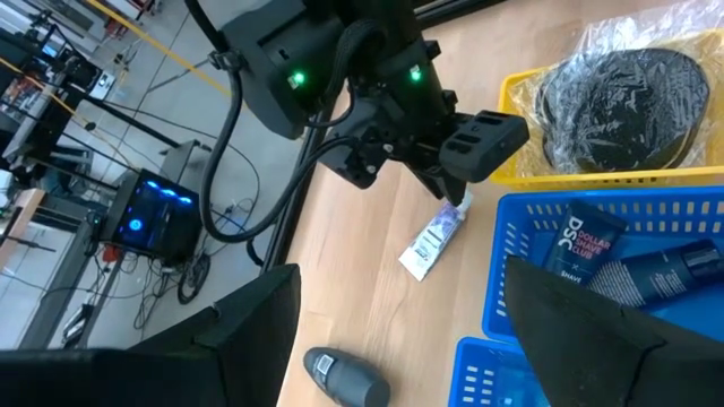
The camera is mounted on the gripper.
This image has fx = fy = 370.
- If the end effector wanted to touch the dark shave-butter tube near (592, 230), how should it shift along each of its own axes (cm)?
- It's 15.4 cm right, 5.0 cm down and 14.6 cm forward.
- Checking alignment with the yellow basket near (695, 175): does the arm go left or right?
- It's right for the yellow basket near (695, 175).
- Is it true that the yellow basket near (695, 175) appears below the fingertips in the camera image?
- No.
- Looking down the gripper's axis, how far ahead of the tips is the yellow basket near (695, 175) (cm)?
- I'd say 12.2 cm.
